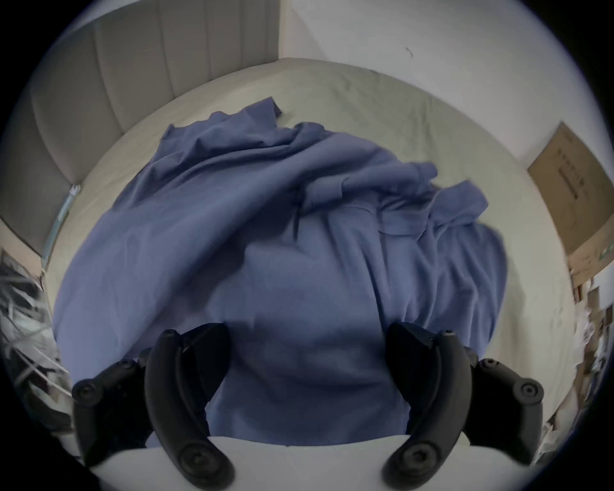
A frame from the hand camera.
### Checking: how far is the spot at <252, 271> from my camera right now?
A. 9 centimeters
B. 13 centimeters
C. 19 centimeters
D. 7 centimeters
A

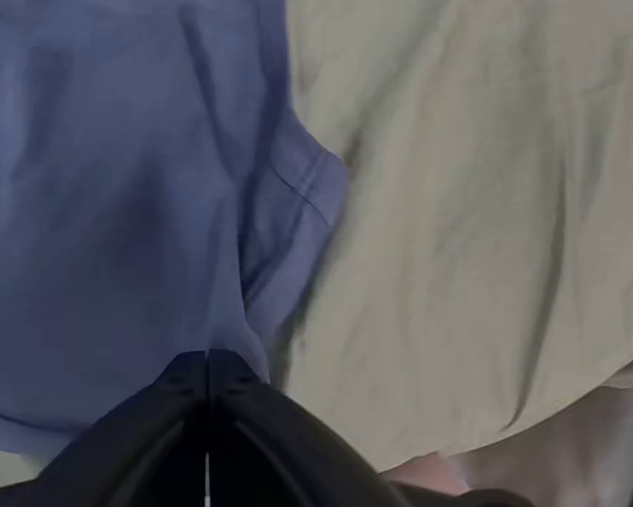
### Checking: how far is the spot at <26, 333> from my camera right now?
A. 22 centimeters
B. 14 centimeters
B

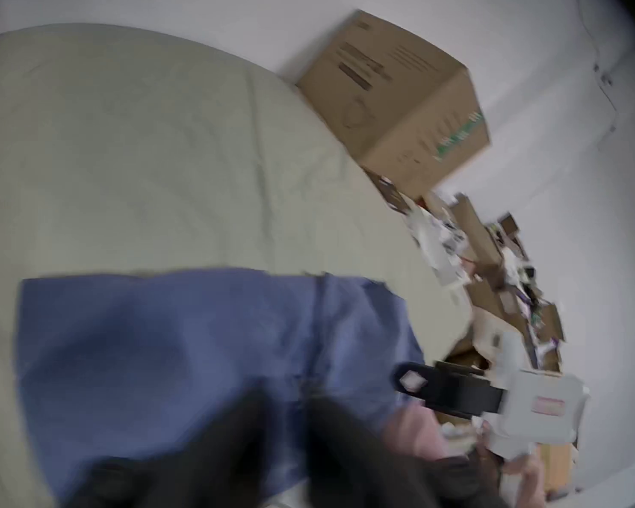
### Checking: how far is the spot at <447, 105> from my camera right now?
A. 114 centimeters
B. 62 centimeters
B

